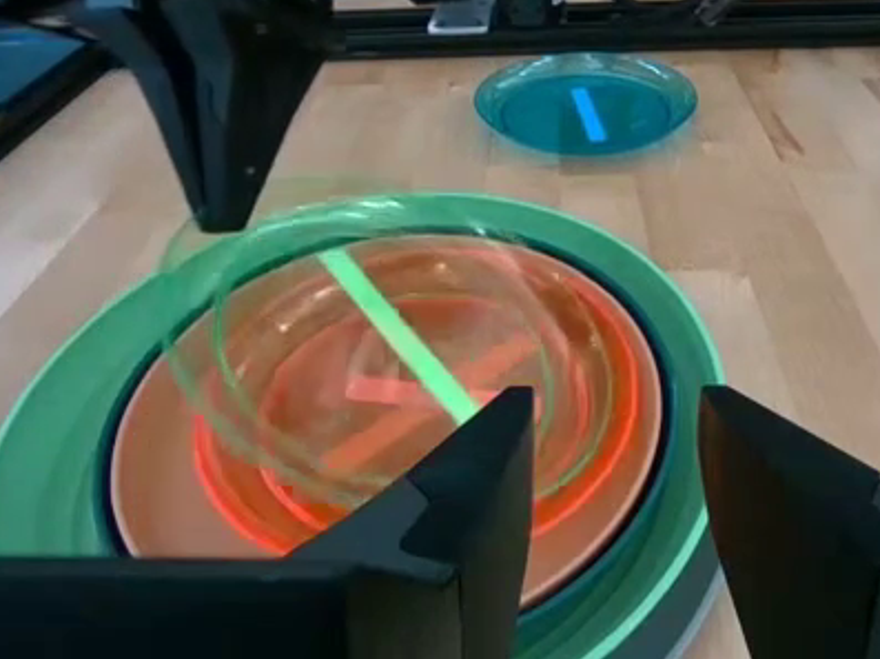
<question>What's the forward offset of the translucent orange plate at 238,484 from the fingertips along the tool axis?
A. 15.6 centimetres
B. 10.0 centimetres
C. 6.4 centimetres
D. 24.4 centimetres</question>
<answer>B</answer>
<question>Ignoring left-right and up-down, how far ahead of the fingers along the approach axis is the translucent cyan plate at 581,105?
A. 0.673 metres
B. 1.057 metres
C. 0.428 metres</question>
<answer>C</answer>
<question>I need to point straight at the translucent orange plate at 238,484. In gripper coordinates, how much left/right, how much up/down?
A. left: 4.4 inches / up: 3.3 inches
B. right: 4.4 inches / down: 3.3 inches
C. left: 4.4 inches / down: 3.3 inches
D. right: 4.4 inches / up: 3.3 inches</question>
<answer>C</answer>
